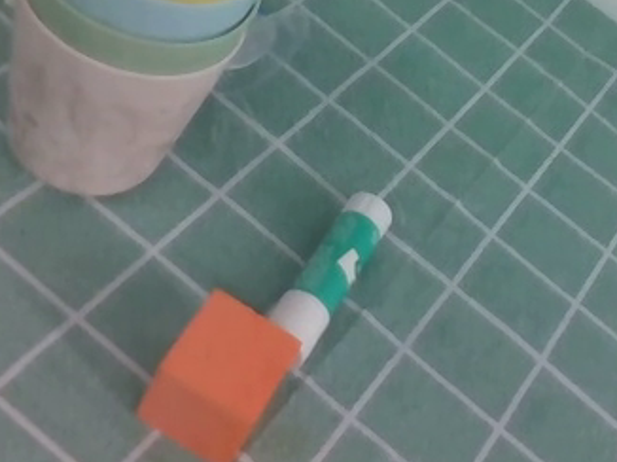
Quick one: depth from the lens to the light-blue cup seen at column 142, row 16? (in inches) Approx. 14in
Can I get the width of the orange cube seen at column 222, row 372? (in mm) Approx. 36mm
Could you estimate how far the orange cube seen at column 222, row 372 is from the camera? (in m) Approx. 0.37m
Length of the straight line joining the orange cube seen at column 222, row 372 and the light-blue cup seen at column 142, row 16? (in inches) Approx. 5in
